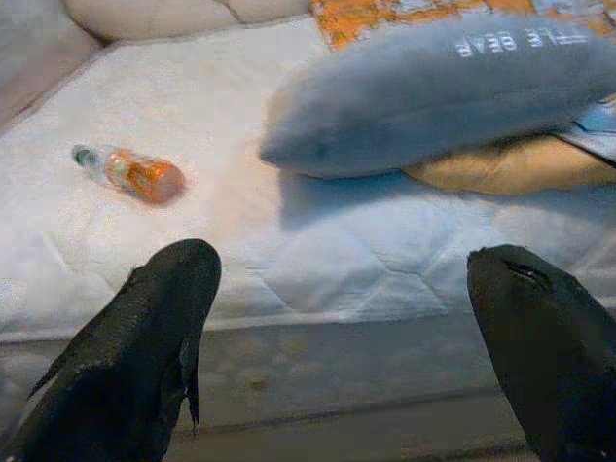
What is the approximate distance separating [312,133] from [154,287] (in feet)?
1.12

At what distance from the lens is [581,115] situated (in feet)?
1.39

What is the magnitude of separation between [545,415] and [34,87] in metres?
1.14

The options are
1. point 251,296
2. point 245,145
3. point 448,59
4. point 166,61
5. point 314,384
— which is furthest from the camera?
point 166,61

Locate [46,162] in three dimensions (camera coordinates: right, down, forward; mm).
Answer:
(-420, -109, 642)

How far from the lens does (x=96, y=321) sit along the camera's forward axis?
0.07 meters

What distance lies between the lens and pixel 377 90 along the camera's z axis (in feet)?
1.29

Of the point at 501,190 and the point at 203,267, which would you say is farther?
the point at 501,190

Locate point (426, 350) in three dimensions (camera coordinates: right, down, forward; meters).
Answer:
(0.150, 0.152, 0.503)

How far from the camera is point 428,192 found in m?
0.47

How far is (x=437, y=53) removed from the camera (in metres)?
0.39

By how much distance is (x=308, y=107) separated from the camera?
0.40 metres

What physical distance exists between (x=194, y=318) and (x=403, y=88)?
368 mm

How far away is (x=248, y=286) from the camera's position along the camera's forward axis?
17.17 inches

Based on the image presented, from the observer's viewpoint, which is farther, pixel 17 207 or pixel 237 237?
pixel 17 207

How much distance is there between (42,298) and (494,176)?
1.705 feet

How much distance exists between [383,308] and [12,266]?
434mm

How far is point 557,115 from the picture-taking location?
41.3 centimetres

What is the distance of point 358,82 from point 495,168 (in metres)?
0.18

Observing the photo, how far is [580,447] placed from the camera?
0.06 m

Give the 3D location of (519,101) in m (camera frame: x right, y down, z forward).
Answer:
(0.213, -0.130, 0.400)

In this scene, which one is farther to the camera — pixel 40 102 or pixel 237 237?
pixel 40 102

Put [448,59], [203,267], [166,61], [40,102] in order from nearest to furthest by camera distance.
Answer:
1. [203,267]
2. [448,59]
3. [40,102]
4. [166,61]
